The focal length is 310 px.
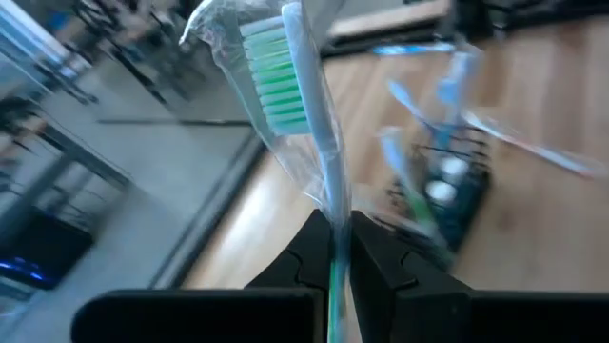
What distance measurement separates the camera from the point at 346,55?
79.0 cm

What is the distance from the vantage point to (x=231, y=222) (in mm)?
602

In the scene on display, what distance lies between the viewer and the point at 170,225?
215.4 centimetres

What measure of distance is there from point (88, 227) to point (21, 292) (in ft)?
2.17

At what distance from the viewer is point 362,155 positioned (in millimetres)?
556

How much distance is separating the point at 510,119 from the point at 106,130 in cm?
416.6

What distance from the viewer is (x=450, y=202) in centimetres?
33.0

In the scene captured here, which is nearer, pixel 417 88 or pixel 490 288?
pixel 490 288

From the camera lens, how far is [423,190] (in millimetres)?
379

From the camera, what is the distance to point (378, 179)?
510 millimetres

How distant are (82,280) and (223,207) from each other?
7.400 ft

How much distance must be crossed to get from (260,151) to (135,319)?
2.179 ft

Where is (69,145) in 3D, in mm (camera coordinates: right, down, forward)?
(-1975, -240, 2549)

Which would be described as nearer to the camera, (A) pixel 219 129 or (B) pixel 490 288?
(B) pixel 490 288

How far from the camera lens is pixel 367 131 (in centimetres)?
58.8

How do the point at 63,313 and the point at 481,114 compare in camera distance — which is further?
the point at 63,313

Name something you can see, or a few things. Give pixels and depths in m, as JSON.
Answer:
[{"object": "wrapped green-bristled toothbrush", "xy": [289, 95], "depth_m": 0.091}]

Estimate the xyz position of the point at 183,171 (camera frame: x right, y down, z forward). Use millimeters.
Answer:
(-1004, -17, 2510)
